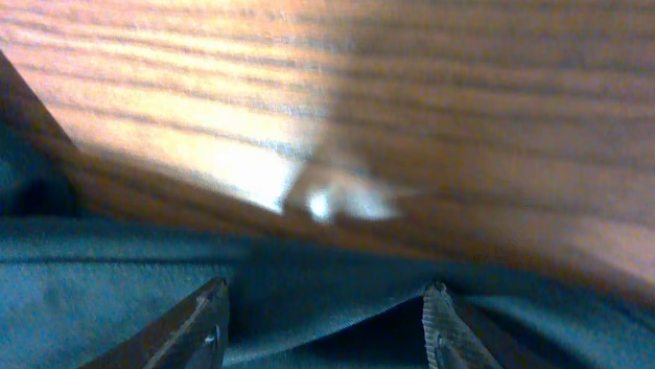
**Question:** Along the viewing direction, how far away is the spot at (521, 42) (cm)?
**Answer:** 8.7 centimetres

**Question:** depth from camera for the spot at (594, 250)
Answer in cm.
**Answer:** 9.4 centimetres

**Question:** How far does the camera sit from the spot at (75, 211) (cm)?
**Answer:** 14.0 centimetres

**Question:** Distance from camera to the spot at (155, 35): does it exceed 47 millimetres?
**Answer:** yes

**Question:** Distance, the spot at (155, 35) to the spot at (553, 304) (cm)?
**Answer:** 14.8 centimetres

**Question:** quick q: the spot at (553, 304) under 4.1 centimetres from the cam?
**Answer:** no

